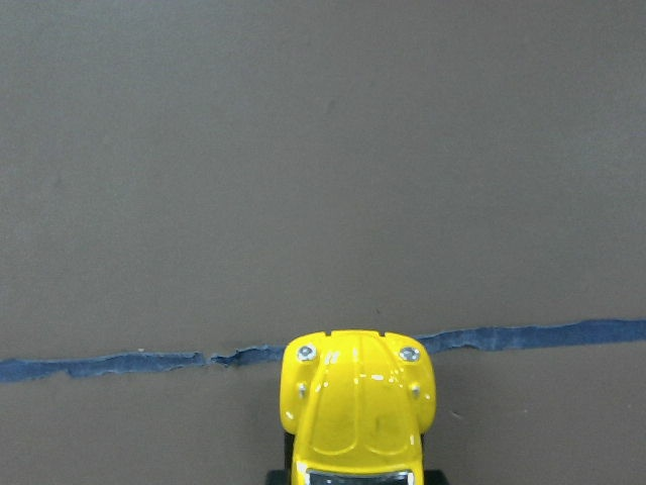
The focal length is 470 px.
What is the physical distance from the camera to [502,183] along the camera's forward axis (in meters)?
0.203

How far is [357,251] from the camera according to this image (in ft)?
0.651

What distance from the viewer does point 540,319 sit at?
192 mm

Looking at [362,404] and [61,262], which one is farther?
[61,262]

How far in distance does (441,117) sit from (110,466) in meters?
0.200

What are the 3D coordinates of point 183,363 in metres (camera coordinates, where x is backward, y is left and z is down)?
(-0.192, 0.057, 0.048)

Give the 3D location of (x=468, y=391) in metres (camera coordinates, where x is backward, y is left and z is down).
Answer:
(-0.187, -0.058, 0.058)

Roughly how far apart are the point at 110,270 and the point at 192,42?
110 mm

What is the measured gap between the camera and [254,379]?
0.623ft

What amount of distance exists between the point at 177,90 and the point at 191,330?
10.8 centimetres

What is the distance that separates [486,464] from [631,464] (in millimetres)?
57

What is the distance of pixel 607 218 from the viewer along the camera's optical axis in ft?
0.653

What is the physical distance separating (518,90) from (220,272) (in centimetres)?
15.4

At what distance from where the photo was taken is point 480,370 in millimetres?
189

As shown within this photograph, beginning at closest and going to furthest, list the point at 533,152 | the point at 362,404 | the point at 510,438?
the point at 362,404 < the point at 510,438 < the point at 533,152

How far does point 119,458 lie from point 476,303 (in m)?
0.156

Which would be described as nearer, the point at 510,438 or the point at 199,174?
the point at 510,438

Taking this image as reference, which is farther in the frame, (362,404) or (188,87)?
(188,87)

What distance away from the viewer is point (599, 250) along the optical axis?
0.197 m

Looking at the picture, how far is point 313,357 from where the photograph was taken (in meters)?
0.141

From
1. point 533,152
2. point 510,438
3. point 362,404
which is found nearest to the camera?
point 362,404

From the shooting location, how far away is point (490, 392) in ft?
0.614

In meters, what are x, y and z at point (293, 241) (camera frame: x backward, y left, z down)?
(-0.200, 0.013, -0.001)
